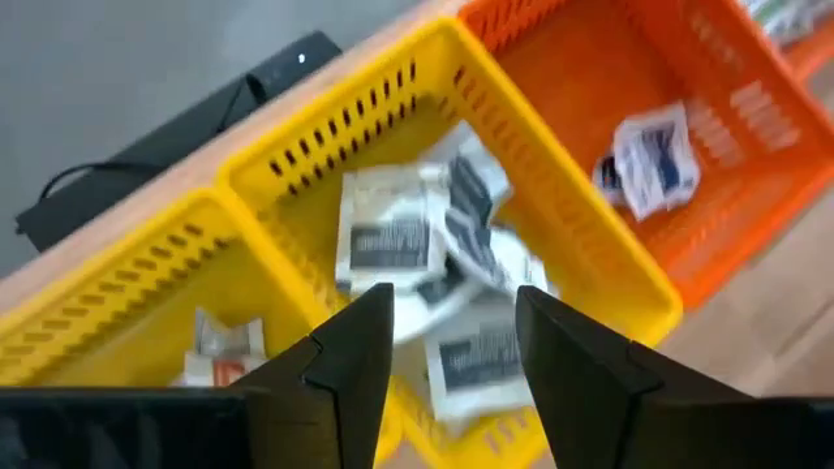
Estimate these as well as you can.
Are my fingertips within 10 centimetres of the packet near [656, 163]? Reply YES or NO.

NO

